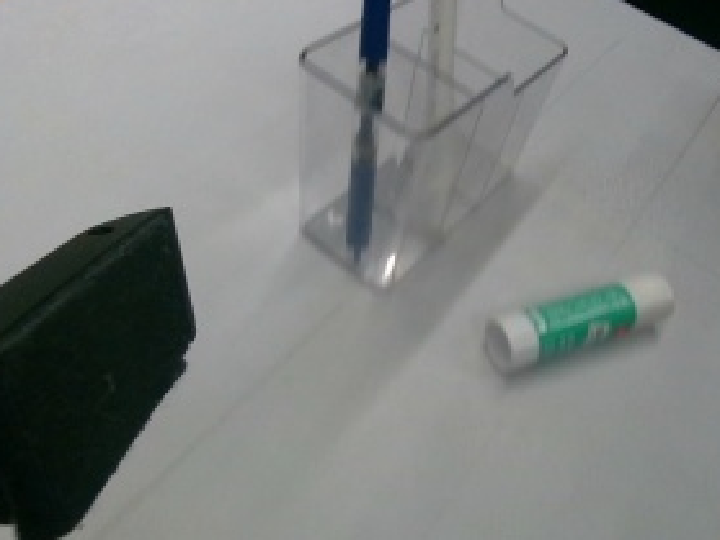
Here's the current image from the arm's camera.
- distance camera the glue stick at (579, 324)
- Somewhere near 9.8in.
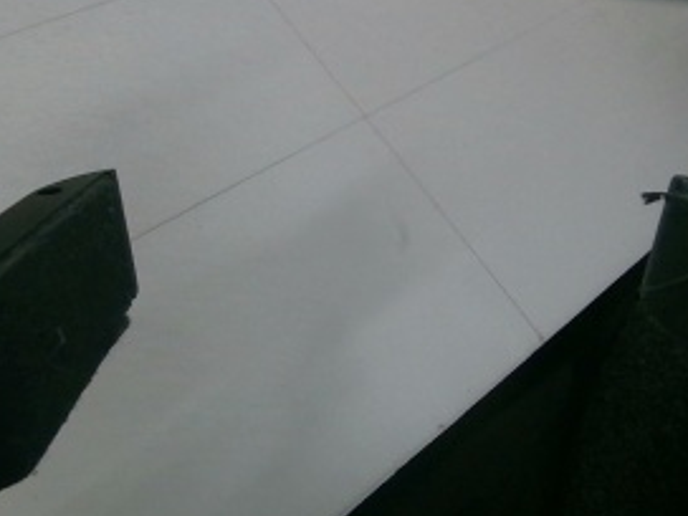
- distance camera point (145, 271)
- Somewhere near 6.9in.
